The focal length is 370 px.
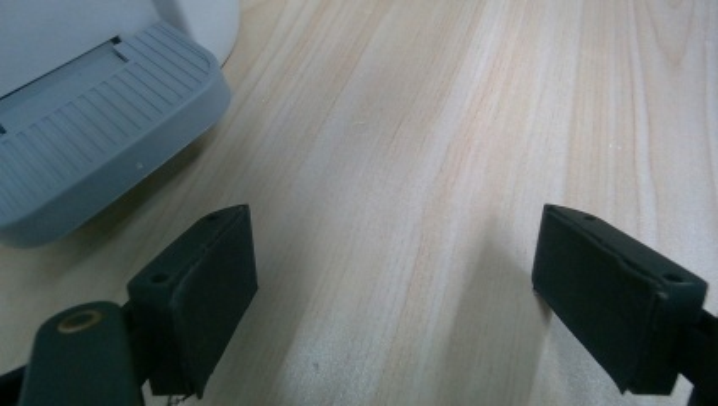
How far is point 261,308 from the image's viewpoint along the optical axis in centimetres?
10.0

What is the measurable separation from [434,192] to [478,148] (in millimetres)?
25

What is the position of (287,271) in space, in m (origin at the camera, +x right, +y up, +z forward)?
(-0.020, -0.020, 0.105)

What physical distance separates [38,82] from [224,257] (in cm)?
7.8

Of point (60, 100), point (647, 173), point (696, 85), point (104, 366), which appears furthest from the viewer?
point (696, 85)

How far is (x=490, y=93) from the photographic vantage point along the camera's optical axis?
0.139m

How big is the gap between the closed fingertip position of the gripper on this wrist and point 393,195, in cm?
1.0

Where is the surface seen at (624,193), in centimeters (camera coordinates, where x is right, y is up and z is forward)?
(8.6, 0.3, 11.7)

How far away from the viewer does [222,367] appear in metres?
0.092

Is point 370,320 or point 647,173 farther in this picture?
point 647,173

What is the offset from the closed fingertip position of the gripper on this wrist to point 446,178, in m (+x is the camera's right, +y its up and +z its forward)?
(0.018, 0.014, 0.008)

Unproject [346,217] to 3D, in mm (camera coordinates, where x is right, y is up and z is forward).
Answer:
(-3, -5, 113)

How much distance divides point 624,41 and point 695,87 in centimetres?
3.2

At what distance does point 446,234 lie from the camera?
111 mm

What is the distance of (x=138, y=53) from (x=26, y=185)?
0.045 m

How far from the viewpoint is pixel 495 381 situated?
0.091 meters

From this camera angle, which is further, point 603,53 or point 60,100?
point 603,53

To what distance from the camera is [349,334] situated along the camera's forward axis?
9.6 cm

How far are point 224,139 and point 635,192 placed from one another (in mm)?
138

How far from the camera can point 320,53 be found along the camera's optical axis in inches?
5.89

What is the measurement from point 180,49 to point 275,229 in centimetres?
5.7

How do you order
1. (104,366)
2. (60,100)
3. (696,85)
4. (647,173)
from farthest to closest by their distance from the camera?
(696,85)
(647,173)
(60,100)
(104,366)

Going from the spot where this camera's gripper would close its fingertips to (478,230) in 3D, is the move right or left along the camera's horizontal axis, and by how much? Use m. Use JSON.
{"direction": "right", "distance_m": 0.026}

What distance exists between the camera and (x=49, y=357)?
0.050m

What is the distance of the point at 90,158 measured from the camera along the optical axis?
0.084 m

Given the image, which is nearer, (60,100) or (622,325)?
(622,325)

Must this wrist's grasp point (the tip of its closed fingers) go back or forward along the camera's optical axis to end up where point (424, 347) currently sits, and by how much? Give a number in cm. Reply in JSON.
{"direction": "back", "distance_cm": 1.8}
